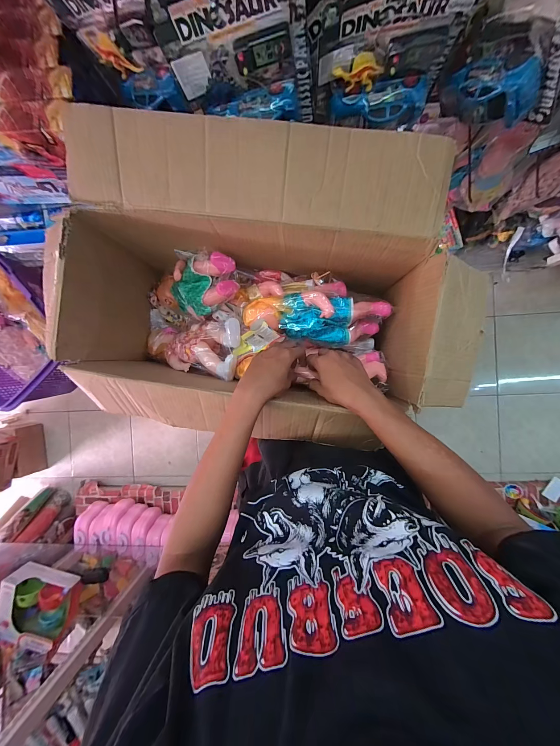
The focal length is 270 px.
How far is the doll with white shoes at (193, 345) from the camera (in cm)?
68.4
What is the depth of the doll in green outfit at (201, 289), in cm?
67.8
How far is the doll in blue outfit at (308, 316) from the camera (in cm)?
62.2
